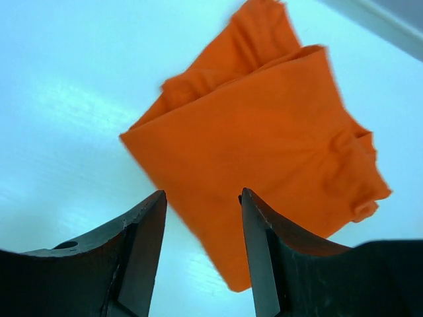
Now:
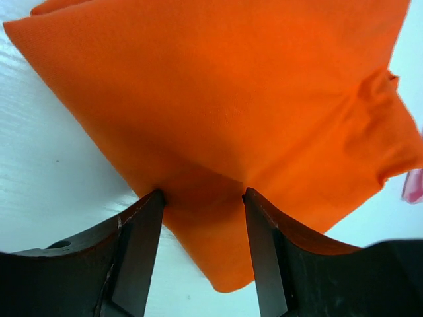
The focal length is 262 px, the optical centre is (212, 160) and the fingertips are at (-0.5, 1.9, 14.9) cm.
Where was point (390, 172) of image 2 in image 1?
[358, 203]
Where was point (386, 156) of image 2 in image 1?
[352, 191]
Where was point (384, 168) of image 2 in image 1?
[353, 200]
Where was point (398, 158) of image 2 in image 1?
[360, 193]
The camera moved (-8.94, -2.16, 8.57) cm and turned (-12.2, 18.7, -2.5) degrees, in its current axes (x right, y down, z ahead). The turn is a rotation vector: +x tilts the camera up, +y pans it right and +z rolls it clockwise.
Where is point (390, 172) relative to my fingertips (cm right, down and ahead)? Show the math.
In image 1: (358, 203)
Lens distortion: small
Without the rotation = (358, 203) rotated by (12.2, -18.7, 2.5) degrees = (258, 149)
Disparity in x = 258 - 390 = -132 px
Pixels from centre = 258 - 212 = 46 px
Depth = (focal length * move right - pixels from centre * move ahead) / disparity = (262 * (-8.94) - 46 * 8.57) / (-132) = (-2342.28 - 394.22) / (-132) = -2736.5 / (-132) = 20.7 cm
Right of the camera ~ 14.3 cm
Down from the camera ~ 0.9 cm
From the fingertips = (right, down, depth) - fingertips = (14.3, 0.9, 20.7) - (-0.5, 1.9, 14.9) = (14.8, -1.0, 5.8) cm
Between the fingers? no
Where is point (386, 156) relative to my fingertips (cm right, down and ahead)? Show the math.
In image 1: (352, 191)
Lens distortion: small
Without the rotation = (352, 191) rotated by (12.2, -18.7, 2.5) degrees = (255, 138)
Disparity in x = 255 - 386 = -131 px
Pixels from centre = 255 - 212 = 43 px
Depth = (focal length * move right - pixels from centre * move ahead) / disparity = (262 * (-8.94) - 43 * 8.57) / (-131) = (-2342.28 - 368.51) / (-131) = -2710.79 / (-131) = 20.7 cm
Right of the camera ~ 13.9 cm
Down from the camera ~ -0.3 cm
From the fingertips = (right, down, depth) - fingertips = (13.9, -0.3, 20.7) - (-0.5, 1.9, 14.9) = (14.4, -2.2, 5.8) cm
Between the fingers? no
